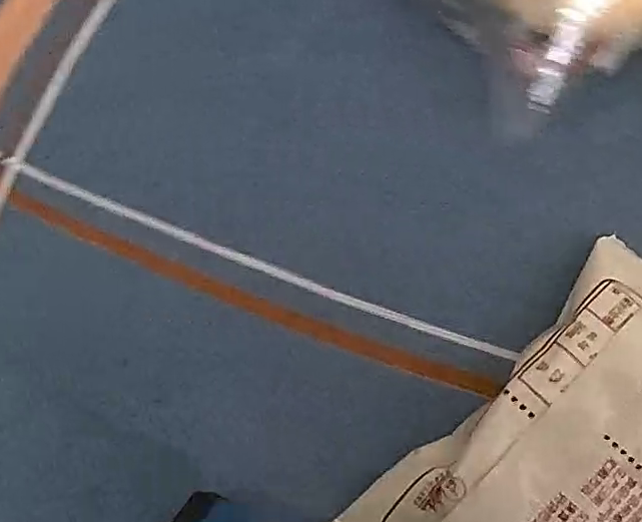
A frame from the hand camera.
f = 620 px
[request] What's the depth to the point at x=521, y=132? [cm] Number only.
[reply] 12.4
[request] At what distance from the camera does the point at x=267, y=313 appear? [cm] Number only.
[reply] 12.3
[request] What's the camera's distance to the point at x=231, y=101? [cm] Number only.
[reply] 13.7
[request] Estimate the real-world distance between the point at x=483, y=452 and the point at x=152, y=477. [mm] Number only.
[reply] 68
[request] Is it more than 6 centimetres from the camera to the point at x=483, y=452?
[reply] Yes.
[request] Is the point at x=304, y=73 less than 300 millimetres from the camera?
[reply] Yes.
